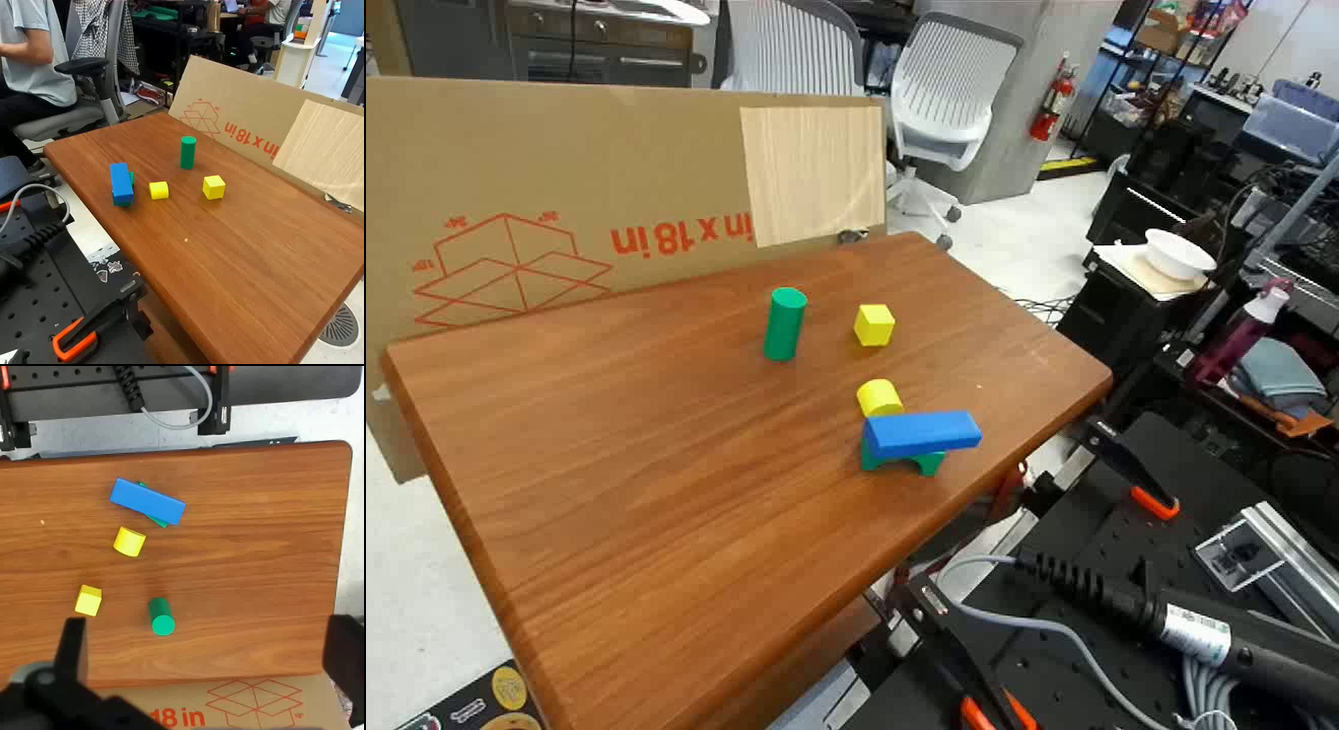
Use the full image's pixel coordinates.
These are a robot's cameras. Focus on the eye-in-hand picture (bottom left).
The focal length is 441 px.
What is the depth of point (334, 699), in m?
0.645
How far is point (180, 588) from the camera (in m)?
0.615
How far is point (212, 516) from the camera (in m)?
0.578
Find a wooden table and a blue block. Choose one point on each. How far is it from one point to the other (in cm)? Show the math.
Wooden table: pixel (241, 564), depth ≈ 60.2 cm
Blue block: pixel (147, 501), depth ≈ 52.1 cm
Difference in the image plane ≈ 14.9 cm
Depth difference = 60.2 - 52.1 = 8.1 cm
Total distance = √(difference in the image plane² + depth difference²) = √(14.9² + 8.1²) = 17.0 cm
